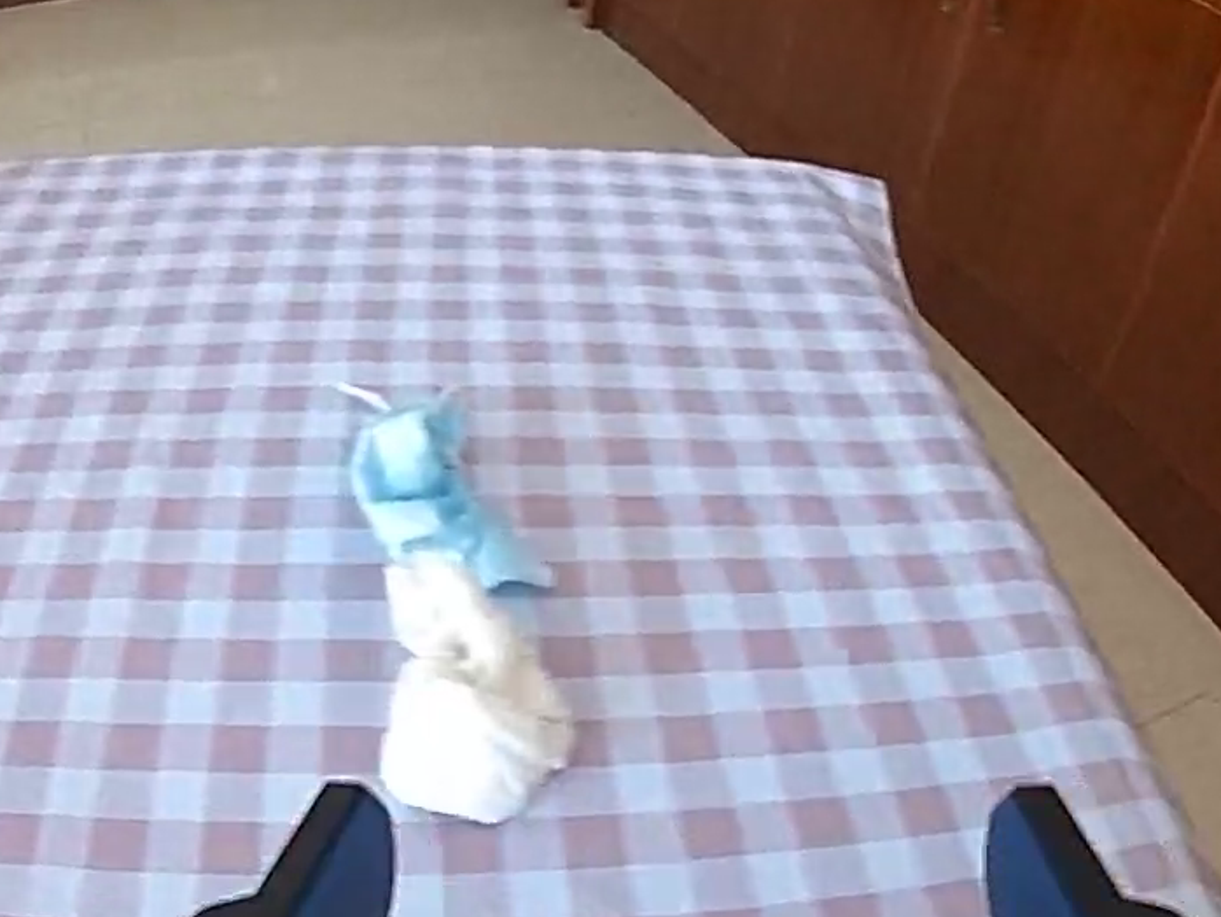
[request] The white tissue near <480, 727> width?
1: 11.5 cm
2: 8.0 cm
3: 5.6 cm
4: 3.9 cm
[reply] 4: 3.9 cm
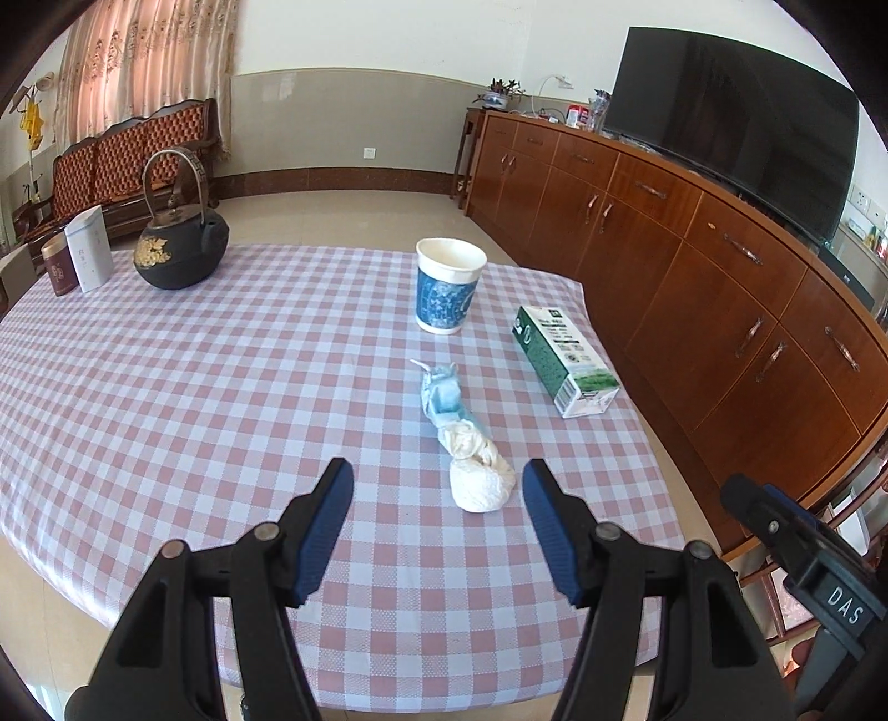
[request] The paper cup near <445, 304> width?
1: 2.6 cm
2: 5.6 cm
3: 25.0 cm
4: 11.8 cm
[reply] 2: 5.6 cm
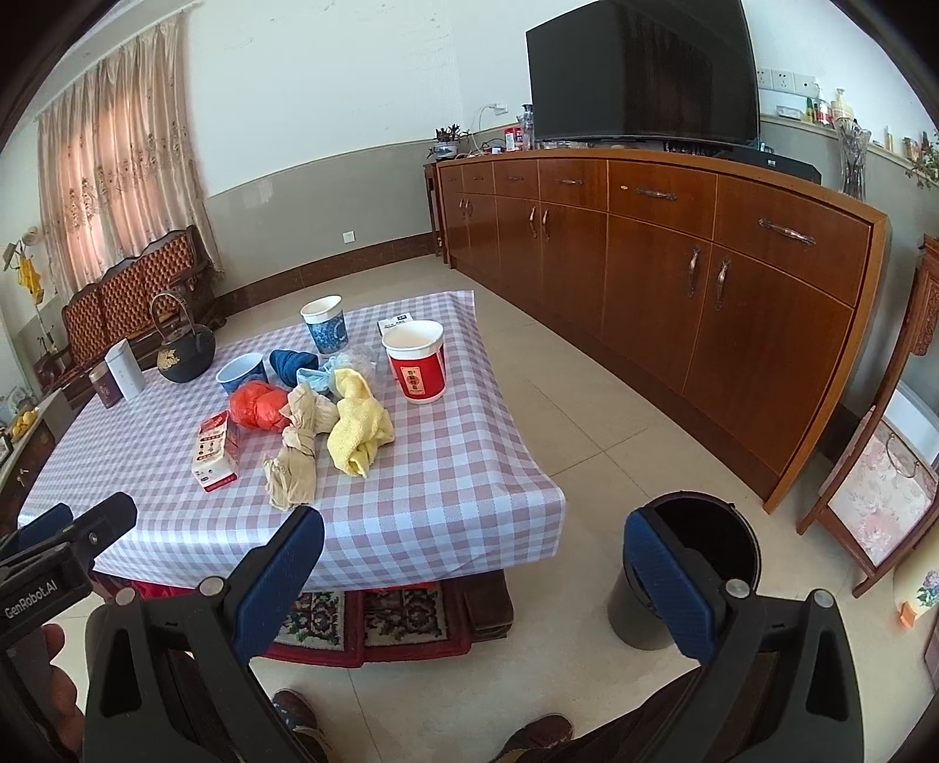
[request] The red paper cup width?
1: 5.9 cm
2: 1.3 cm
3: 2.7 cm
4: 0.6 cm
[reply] 1: 5.9 cm
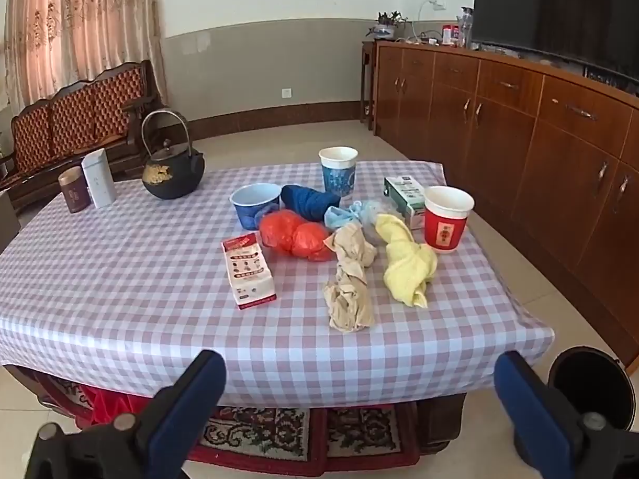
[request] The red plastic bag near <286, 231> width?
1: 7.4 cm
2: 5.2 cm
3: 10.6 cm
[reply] 2: 5.2 cm
